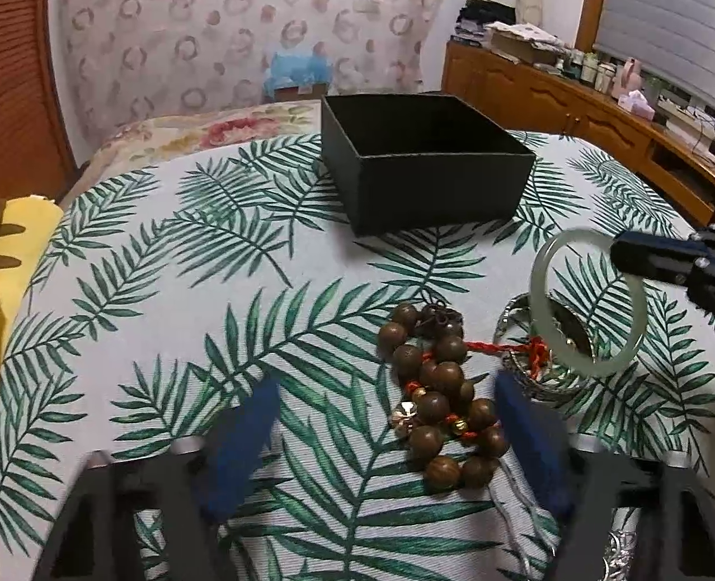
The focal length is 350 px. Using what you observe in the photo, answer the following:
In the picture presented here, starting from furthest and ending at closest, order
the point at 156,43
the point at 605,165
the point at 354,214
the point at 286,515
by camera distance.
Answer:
1. the point at 156,43
2. the point at 605,165
3. the point at 354,214
4. the point at 286,515

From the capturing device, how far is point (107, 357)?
15.1cm

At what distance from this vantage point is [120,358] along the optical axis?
152mm

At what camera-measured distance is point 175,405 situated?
138 mm

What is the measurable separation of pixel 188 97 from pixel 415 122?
6.370 feet

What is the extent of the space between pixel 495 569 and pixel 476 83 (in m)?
2.18

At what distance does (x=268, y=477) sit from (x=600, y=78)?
6.401 feet

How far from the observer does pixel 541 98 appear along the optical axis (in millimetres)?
1288

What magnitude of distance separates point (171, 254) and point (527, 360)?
224 mm

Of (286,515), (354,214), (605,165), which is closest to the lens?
(286,515)

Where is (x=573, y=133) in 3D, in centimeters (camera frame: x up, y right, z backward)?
(69.4, 93.7, -118.0)

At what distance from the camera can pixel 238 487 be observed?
0.246ft

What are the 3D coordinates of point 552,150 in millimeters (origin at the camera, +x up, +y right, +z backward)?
(175, 238, -351)

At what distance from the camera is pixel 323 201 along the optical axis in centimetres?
24.6

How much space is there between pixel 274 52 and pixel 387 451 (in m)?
2.13

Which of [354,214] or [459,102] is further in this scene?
[459,102]

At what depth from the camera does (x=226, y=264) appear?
0.20 meters

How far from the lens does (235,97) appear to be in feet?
5.62

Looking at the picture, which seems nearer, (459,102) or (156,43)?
(459,102)

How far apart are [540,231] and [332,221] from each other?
0.16 m

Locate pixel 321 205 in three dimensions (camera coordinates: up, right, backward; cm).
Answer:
(6.1, -2.6, -24.2)

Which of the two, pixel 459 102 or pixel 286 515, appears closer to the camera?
pixel 286 515

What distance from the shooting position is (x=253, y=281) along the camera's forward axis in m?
0.19
